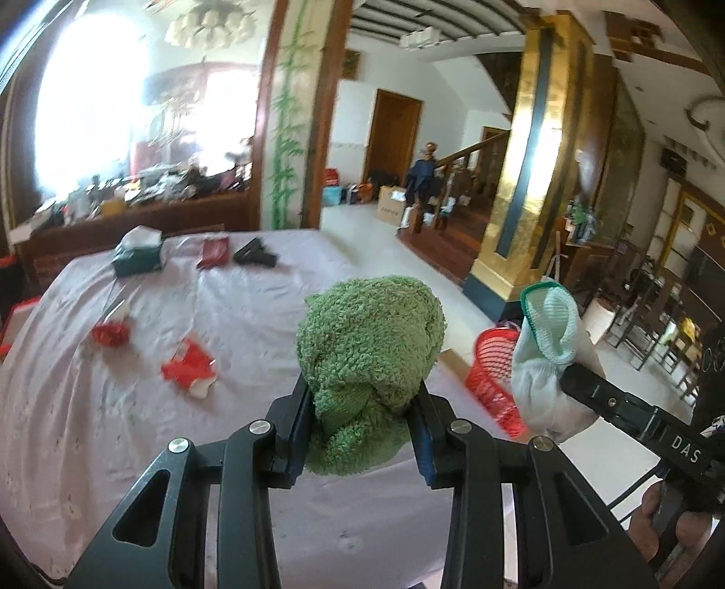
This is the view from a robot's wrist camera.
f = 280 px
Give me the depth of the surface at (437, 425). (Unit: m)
~0.08 m

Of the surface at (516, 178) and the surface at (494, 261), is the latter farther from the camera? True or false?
true

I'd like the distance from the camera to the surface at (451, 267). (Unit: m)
~2.58 m

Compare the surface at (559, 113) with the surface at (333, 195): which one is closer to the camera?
the surface at (559, 113)

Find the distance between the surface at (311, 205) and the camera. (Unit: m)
~1.11 m

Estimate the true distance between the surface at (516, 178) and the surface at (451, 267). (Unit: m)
~1.12 m

